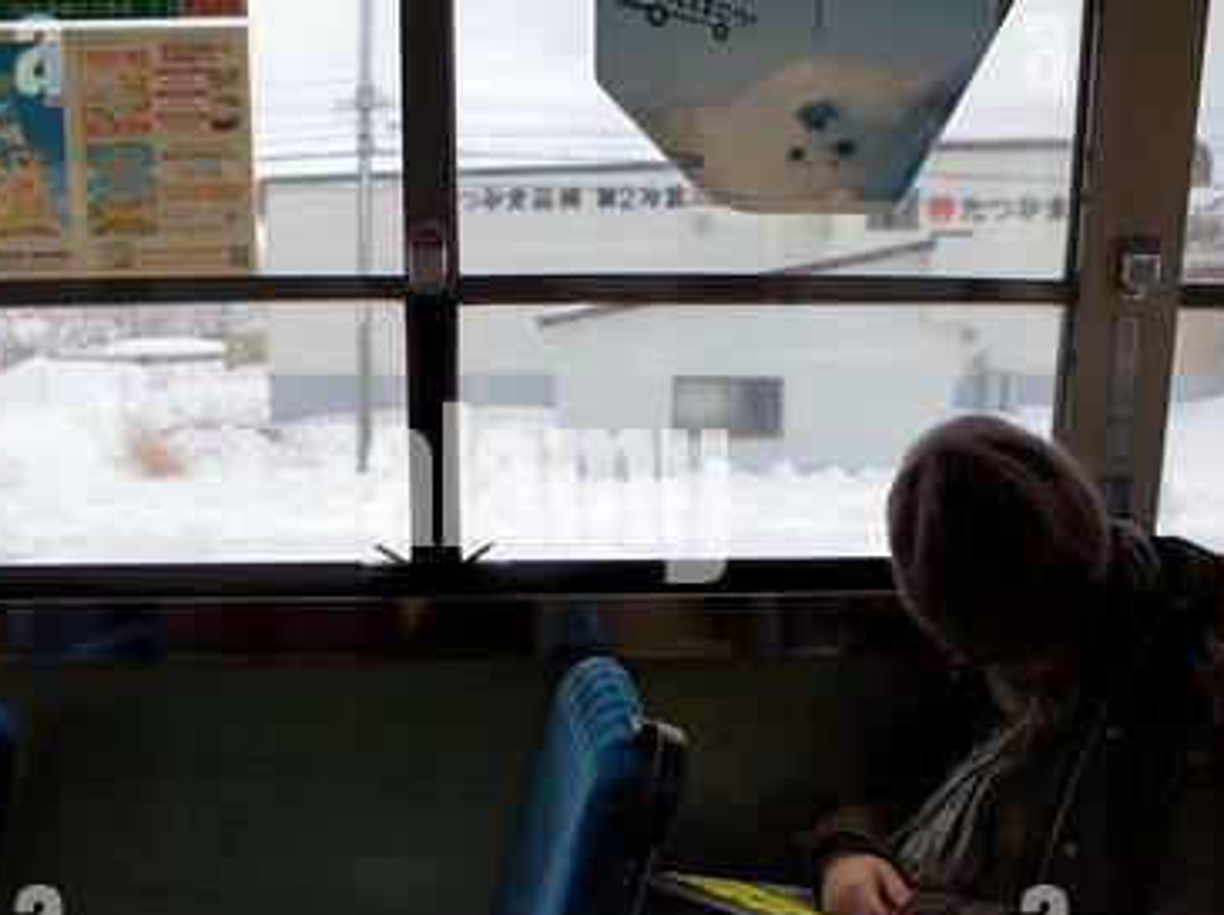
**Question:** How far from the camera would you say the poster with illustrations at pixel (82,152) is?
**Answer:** Seen from the camera, the poster with illustrations at pixel (82,152) lies at a depth of 173.2 cm.

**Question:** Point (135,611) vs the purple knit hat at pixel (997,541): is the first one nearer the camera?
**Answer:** No.

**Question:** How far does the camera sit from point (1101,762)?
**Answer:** The camera sees point (1101,762) at a depth of 130.9 cm.

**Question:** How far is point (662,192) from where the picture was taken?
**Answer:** Point (662,192) is at a depth of 175.5 cm.

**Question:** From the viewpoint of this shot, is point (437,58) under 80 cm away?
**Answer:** No.

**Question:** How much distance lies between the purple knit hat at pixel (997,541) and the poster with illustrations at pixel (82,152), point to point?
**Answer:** Going straight from the purple knit hat at pixel (997,541) to the poster with illustrations at pixel (82,152) covers 125.1 cm.

